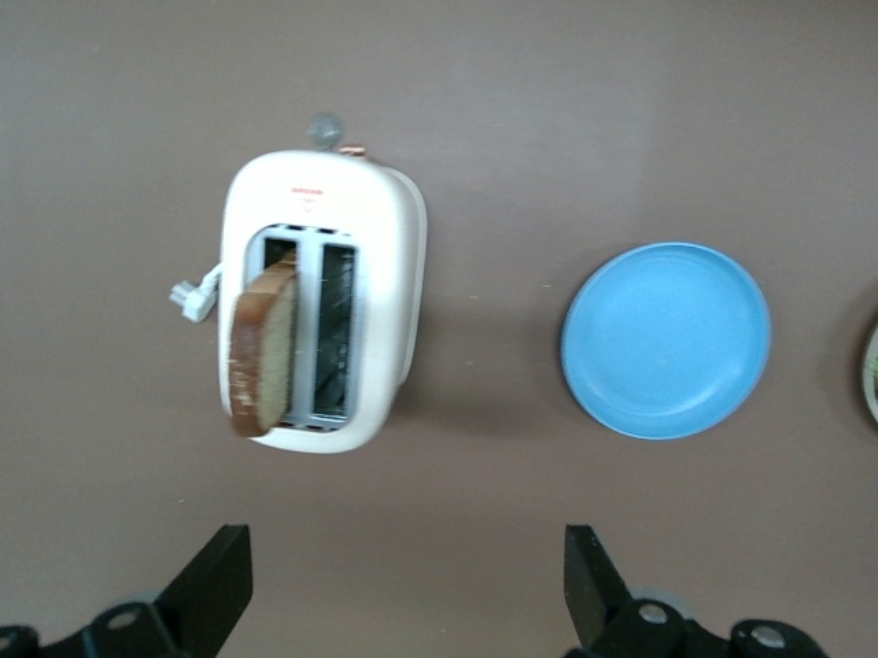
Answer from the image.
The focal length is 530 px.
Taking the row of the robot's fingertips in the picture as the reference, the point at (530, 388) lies above it.
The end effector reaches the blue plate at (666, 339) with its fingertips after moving 23 centimetres right, 3 centimetres up and 37 centimetres forward.
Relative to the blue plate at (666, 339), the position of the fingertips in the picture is lower.
